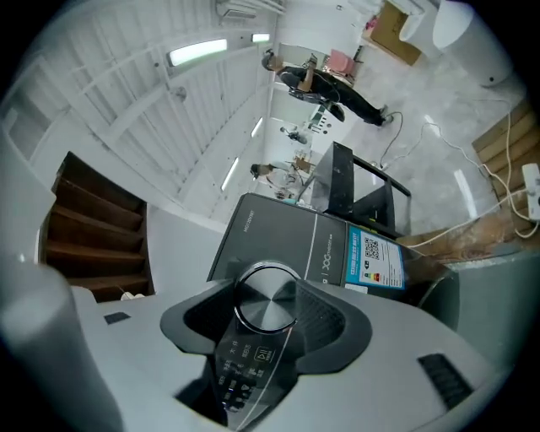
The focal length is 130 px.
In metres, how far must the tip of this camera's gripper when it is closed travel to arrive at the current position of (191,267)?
1.616

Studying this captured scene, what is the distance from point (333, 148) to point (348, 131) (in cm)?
244.2

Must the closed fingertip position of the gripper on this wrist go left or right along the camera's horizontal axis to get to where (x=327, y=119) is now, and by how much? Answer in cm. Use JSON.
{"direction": "right", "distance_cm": 124.1}

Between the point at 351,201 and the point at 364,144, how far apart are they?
6.249ft

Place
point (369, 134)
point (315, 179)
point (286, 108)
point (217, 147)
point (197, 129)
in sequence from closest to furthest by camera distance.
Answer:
1. point (315, 179)
2. point (369, 134)
3. point (197, 129)
4. point (217, 147)
5. point (286, 108)

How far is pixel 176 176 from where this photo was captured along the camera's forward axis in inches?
76.43

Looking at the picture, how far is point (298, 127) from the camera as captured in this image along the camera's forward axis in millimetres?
4691

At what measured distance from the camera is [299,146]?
17.787 ft

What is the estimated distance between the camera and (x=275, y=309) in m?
0.102

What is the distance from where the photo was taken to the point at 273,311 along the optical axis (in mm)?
102

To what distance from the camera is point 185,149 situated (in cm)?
188.5

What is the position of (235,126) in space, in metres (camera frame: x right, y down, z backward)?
(-0.949, -2.567, -3.154)

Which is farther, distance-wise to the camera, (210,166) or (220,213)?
(220,213)

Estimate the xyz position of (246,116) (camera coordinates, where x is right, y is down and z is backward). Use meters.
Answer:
(-0.715, -3.244, -3.458)

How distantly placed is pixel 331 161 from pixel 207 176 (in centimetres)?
294.8

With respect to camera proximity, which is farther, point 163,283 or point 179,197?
point 179,197

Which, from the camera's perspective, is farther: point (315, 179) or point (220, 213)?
point (220, 213)

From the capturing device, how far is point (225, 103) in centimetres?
229.4

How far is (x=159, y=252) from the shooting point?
127.6 cm

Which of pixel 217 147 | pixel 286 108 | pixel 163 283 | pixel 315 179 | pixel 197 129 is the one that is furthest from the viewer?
pixel 286 108

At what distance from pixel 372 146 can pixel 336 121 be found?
114.8 cm

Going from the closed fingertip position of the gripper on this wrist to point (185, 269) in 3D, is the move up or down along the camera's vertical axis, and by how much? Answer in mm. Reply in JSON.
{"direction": "down", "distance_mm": 580}

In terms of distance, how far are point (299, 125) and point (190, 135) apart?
4574mm

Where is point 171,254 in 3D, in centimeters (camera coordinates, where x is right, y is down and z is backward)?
(-119.7, 46.8, -131.2)

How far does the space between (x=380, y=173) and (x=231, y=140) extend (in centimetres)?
367.7

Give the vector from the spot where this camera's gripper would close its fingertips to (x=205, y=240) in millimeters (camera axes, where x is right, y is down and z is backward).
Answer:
(-782, 241, -1367)

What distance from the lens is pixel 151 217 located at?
4.590ft
